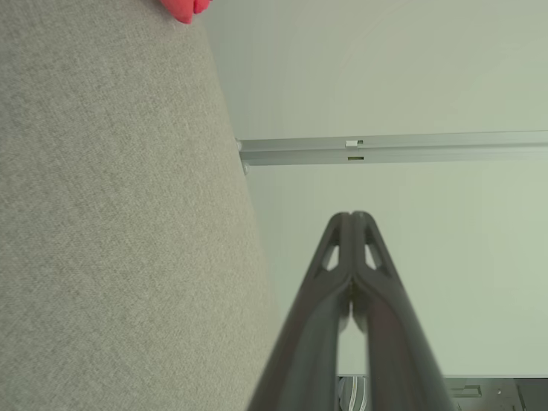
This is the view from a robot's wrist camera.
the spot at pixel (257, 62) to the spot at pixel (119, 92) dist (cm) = 43.3
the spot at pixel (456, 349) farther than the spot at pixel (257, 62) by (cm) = 31.7
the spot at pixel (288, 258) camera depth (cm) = 88.2
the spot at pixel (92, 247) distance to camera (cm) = 19.9
